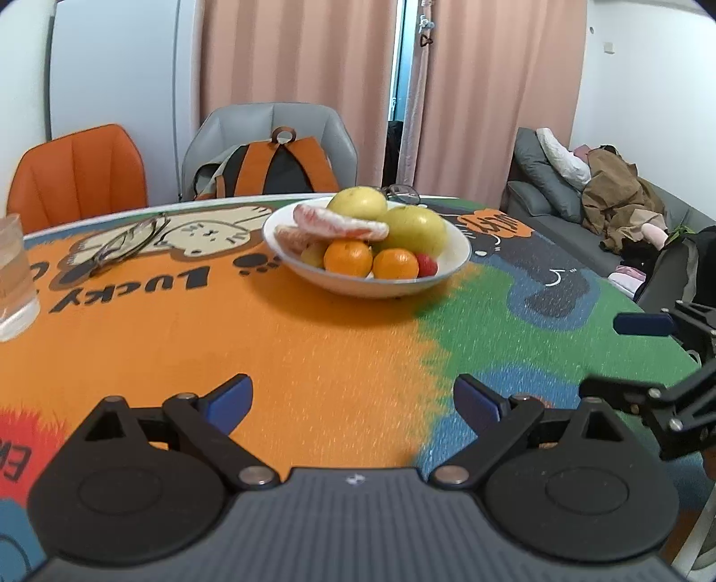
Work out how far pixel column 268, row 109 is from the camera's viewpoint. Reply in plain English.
Along the camera's viewing axis, pixel column 268, row 109 is 839 millimeters out.
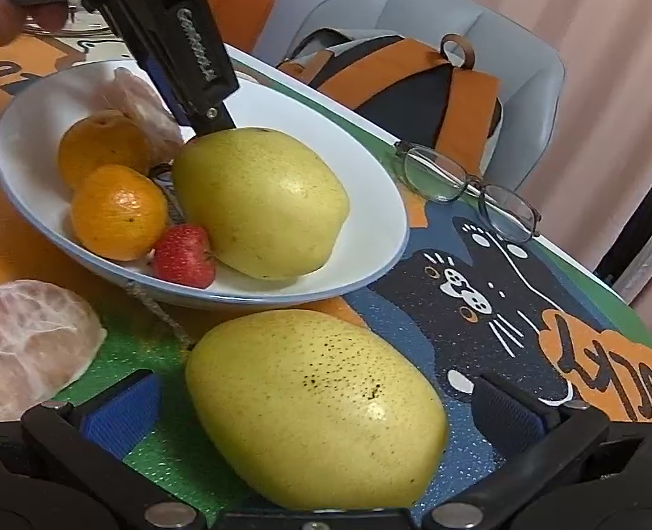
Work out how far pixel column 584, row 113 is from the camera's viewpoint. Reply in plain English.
Along the camera's viewing axis, pixel column 584, row 113 is 1239 millimeters out.
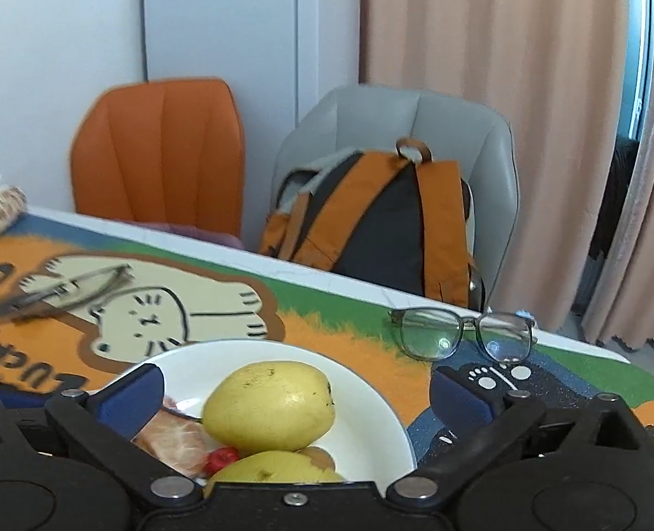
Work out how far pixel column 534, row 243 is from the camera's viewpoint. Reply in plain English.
Along the camera's viewing axis, pixel column 534, row 243 is 1350 millimeters out.
